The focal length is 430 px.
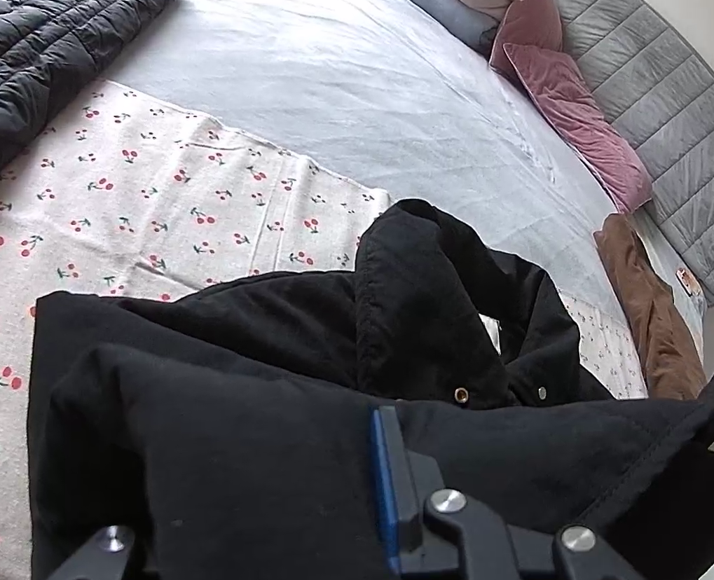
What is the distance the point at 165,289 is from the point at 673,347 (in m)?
0.748

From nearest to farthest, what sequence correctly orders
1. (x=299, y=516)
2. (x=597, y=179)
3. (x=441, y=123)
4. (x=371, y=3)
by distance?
(x=299, y=516), (x=441, y=123), (x=371, y=3), (x=597, y=179)

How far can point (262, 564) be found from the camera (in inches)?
2.42

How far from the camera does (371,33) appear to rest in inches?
29.65

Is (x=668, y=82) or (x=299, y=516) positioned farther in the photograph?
(x=668, y=82)

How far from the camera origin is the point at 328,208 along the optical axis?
362mm

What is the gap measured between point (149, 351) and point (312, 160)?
0.276 m

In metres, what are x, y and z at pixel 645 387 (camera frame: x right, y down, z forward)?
(0.460, 0.147, 0.560)

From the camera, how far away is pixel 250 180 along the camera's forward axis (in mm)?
331

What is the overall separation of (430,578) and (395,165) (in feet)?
1.489

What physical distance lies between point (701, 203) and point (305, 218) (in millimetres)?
1639

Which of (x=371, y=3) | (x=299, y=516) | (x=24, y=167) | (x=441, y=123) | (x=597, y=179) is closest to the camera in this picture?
(x=299, y=516)

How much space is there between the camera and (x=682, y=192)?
1.260 meters

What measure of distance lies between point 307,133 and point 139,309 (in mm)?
299

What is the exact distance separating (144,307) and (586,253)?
0.732m

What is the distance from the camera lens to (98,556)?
58 millimetres

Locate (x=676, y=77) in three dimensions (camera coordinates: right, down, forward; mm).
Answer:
(1237, -843, 1173)

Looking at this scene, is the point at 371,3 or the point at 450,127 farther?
the point at 371,3

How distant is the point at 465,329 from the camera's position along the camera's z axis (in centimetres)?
27.2

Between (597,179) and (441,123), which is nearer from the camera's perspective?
(441,123)

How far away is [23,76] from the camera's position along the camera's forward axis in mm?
209

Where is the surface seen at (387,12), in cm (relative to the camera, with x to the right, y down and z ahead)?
(8.4, -73.1, 96.2)

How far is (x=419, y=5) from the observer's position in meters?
1.247
